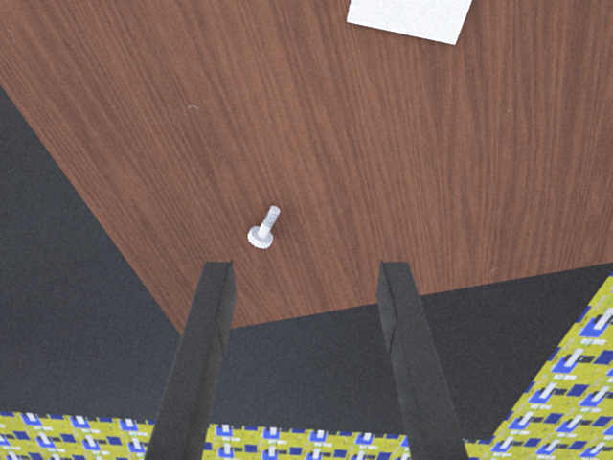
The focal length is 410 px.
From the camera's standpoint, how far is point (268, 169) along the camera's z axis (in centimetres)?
29.8

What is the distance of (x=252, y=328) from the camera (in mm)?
407

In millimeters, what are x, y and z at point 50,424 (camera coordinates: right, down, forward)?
(-1290, 976, 2065)

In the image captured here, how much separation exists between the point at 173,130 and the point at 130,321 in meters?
0.216

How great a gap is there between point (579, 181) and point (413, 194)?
0.394 feet

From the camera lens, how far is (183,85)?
0.263 metres

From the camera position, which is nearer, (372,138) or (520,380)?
(372,138)

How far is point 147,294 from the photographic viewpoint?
0.380m

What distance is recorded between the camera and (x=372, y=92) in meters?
0.263

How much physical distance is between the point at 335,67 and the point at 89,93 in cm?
16.0

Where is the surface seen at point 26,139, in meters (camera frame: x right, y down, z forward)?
(-0.196, -0.063, 0.288)

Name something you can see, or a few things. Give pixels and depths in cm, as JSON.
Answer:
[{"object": "bolt", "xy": [261, 232], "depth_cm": 31.7}]

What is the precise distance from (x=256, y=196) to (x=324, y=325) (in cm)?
15.9

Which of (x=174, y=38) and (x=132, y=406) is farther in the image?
(x=132, y=406)

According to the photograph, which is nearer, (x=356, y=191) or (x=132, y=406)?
(x=356, y=191)

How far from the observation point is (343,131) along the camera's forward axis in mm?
280

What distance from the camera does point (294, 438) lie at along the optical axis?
6.927 feet

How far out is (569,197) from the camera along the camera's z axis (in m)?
0.309
